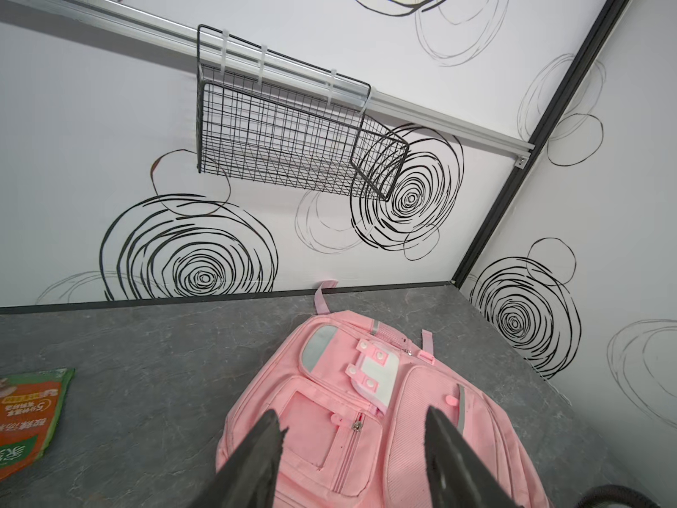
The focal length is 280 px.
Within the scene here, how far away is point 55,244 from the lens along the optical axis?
1.614 feet

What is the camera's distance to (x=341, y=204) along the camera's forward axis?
0.649 metres

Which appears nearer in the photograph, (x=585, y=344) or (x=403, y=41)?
(x=403, y=41)

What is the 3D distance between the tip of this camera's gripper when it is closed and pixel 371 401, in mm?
367

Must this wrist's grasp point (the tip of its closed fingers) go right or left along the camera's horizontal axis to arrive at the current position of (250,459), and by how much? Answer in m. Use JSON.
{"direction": "left", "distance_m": 0.026}

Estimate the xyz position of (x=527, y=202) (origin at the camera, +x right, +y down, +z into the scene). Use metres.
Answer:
(0.529, -0.135, 0.762)

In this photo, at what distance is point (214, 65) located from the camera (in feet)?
1.313

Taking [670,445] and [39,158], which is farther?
[670,445]

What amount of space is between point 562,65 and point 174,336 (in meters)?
0.990

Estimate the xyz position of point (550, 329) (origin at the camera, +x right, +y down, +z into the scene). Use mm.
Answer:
(550, 183, 698)

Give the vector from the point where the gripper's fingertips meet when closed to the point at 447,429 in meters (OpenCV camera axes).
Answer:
(0.026, -0.006, -0.016)

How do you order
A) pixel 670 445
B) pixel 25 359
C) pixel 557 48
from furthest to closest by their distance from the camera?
pixel 557 48 > pixel 670 445 > pixel 25 359

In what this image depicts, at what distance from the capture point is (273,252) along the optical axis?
649mm

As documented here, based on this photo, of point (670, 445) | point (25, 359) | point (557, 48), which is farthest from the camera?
point (557, 48)

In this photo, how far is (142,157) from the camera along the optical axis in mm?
473

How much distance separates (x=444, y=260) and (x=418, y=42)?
56.4cm

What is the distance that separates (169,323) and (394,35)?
2.029 feet

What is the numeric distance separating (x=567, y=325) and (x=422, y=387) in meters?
0.479

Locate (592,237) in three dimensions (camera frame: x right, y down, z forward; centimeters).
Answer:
(59.0, -3.5, 62.3)

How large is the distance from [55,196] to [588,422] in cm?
112.1

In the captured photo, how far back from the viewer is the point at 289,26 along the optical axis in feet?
1.417

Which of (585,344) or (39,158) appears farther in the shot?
(585,344)

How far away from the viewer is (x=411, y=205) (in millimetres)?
721

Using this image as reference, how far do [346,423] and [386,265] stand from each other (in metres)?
0.465

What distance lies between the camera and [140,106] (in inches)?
17.20

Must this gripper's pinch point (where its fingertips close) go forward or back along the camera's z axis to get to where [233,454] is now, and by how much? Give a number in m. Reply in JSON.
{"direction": "back", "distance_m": 0.021}

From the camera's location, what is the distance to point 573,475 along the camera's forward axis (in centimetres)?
47.7
